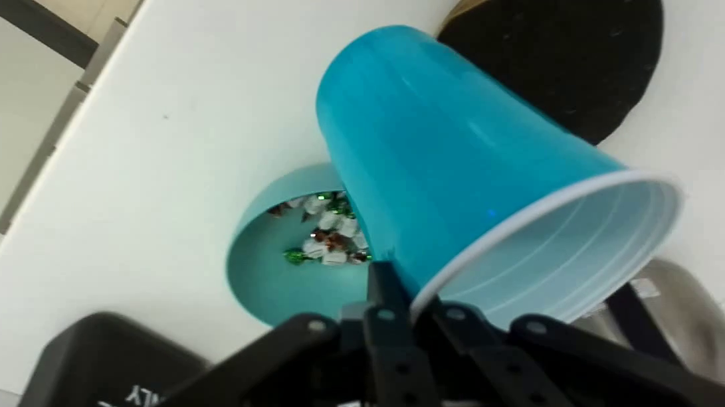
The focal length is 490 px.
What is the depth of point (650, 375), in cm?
10.2
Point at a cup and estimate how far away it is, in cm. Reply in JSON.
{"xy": [439, 145], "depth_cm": 15.0}
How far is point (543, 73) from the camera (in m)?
0.324
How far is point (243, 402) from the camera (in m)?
0.094
